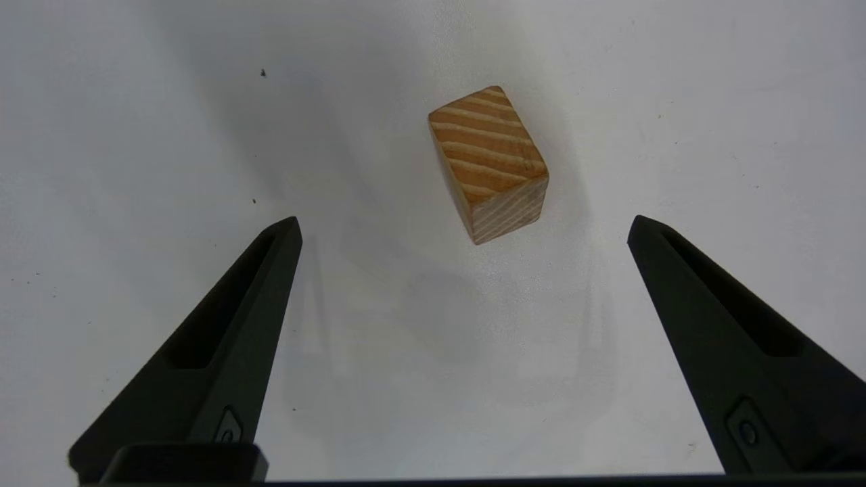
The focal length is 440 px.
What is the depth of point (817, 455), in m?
0.064
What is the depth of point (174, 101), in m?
0.121
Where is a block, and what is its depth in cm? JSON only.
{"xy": [494, 168], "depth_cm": 12.6}
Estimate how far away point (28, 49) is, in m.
0.111
